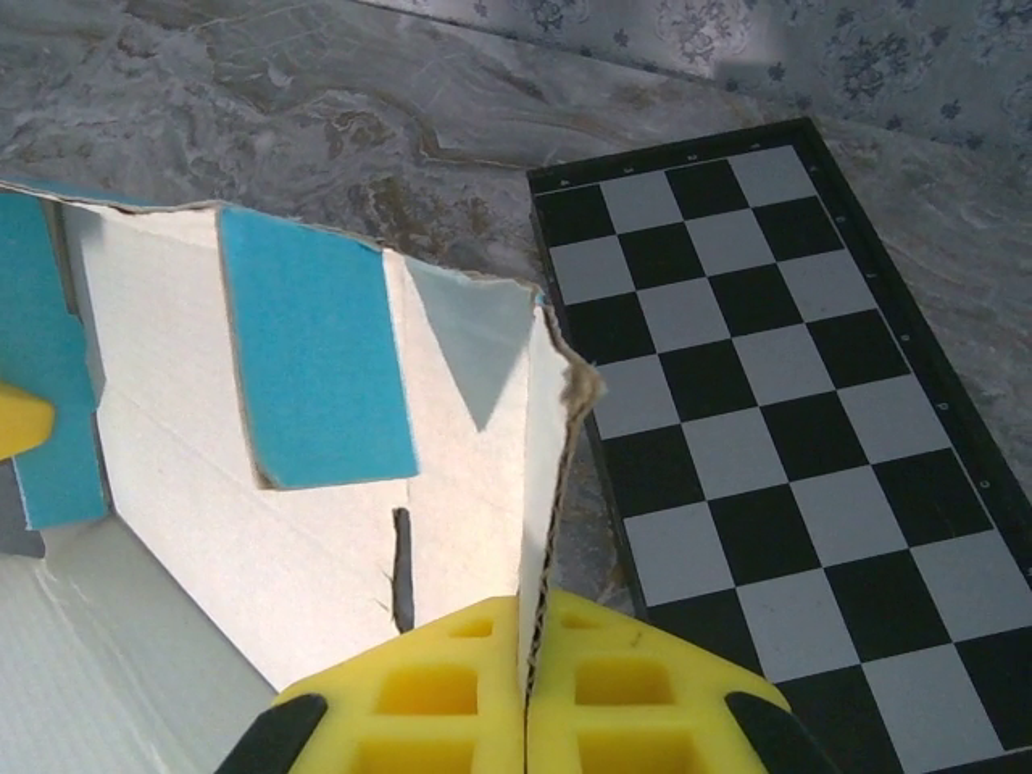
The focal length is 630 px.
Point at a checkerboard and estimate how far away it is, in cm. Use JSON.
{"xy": [818, 503], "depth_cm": 28.6}
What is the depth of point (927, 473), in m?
0.288
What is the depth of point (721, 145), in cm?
38.2
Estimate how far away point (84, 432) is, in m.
0.242
